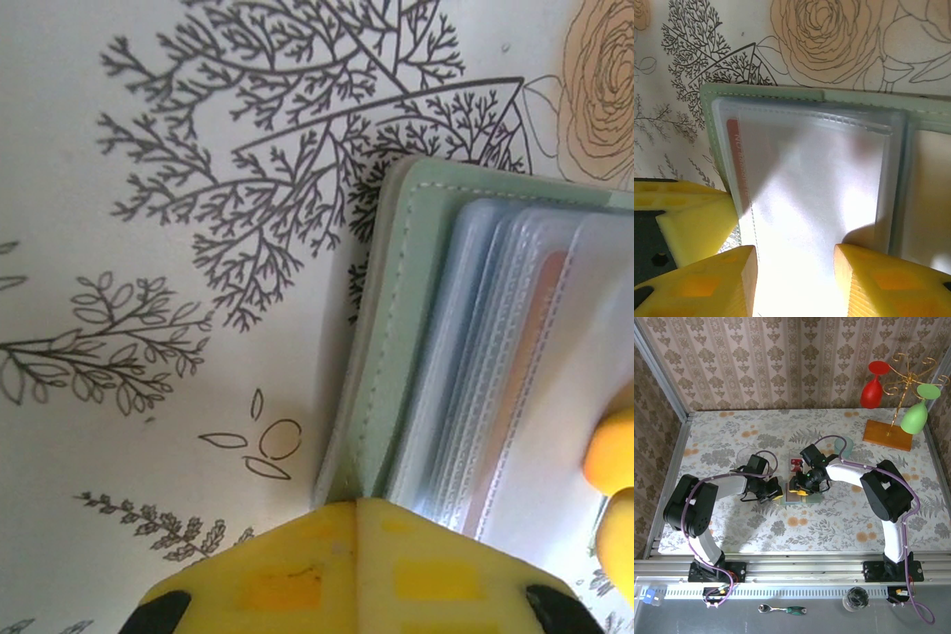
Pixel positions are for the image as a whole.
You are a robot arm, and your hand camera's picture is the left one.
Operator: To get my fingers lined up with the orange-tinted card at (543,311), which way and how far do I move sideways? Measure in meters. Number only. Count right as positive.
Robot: +0.032
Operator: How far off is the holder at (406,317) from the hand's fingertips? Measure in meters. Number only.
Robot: 0.039
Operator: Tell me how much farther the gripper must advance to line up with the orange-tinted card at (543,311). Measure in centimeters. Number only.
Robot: 1.5
